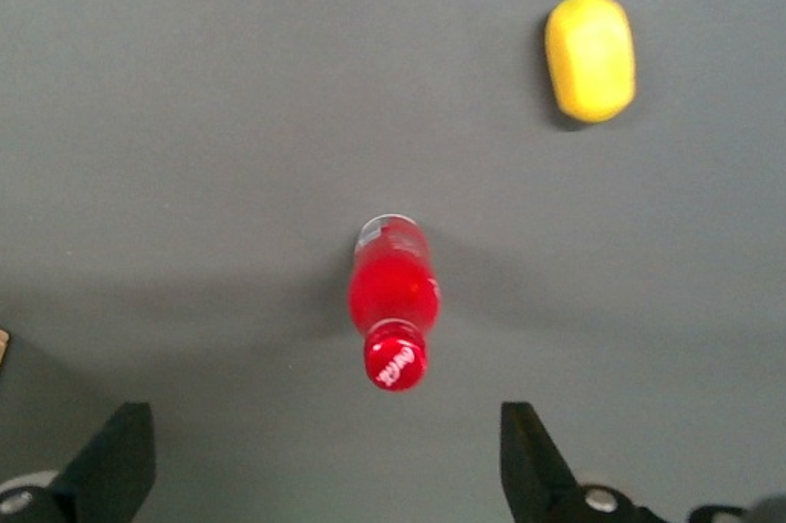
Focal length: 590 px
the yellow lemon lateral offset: Right: 15.4 cm
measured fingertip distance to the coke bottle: 14.3 cm
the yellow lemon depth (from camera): 36.8 cm
